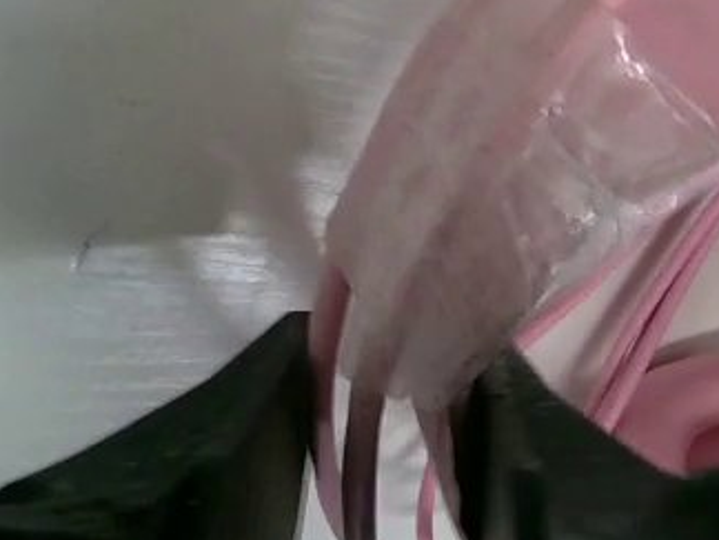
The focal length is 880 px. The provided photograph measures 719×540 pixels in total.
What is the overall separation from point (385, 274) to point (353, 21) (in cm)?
5.4

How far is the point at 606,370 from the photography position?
9.13 inches

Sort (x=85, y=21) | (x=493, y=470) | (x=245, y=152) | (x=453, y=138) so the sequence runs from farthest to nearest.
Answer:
1. (x=245, y=152)
2. (x=85, y=21)
3. (x=453, y=138)
4. (x=493, y=470)

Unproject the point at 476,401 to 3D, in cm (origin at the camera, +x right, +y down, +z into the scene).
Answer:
(1.4, 1.6, 10.6)

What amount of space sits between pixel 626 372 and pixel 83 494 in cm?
18.5

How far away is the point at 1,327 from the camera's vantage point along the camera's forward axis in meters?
0.149

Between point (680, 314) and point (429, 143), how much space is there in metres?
0.156

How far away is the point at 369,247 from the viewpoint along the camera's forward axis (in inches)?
4.61

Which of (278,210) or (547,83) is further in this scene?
(278,210)

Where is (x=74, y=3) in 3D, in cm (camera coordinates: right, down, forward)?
(-4.0, -3.8, 12.5)

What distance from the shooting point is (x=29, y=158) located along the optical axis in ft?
0.444

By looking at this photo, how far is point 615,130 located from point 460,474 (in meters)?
0.051

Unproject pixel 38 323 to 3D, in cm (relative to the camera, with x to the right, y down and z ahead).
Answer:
(-5.4, 0.9, 15.2)

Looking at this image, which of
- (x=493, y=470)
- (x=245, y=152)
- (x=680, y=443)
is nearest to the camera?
(x=493, y=470)

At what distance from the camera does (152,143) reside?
14.3 cm

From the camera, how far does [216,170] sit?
15.1 centimetres

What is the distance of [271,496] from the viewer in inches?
4.27

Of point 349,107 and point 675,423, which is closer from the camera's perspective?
point 349,107

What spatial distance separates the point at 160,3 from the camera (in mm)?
131

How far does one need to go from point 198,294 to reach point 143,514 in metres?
0.099

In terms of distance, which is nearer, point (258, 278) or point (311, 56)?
point (311, 56)

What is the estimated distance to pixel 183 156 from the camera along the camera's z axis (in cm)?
14.6

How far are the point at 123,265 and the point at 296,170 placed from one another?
0.034m
